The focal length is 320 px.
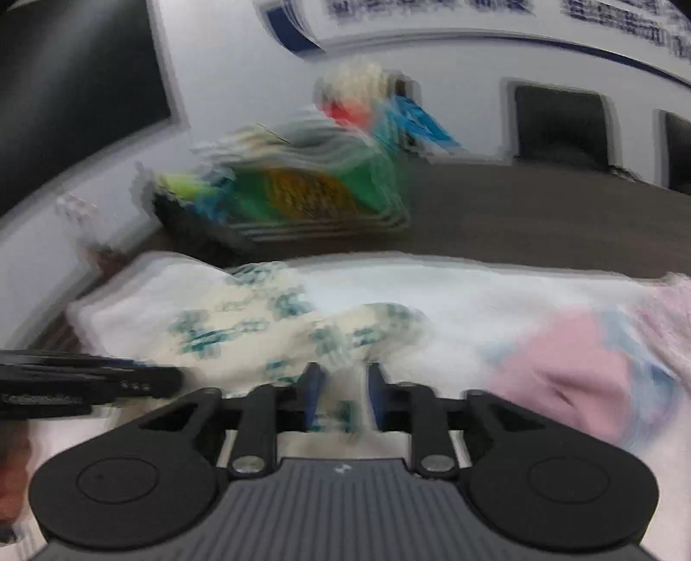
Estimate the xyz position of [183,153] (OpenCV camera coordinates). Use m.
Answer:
(-1.246, -1.082, 2.110)

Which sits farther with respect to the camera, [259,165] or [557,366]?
[259,165]

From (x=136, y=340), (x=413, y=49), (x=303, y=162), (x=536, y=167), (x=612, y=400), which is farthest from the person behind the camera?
(x=413, y=49)

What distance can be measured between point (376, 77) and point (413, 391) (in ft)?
5.41

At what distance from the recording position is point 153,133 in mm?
1819

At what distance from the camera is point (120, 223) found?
1711mm

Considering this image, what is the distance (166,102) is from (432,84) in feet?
6.37

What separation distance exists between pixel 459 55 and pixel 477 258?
2.11 metres

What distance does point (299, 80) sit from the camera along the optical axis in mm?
2112

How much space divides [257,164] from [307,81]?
2.18m

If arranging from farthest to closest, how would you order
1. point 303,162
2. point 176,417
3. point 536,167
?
1. point 536,167
2. point 303,162
3. point 176,417

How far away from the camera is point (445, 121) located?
2.01 meters

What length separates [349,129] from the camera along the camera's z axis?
42.1 centimetres

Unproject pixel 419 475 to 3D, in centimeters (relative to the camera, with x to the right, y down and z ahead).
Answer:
(1.4, 3.5, 5.4)

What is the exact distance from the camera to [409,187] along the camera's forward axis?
0.60 m

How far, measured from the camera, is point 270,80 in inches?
84.99

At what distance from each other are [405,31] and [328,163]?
6.854 feet

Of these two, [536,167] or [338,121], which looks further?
[536,167]

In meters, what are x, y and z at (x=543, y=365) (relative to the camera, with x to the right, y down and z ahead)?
(0.132, 0.048, 0.182)

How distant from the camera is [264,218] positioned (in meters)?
0.54

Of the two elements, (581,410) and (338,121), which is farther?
(338,121)

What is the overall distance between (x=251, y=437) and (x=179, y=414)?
2.6 centimetres

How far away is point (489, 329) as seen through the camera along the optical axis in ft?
0.92
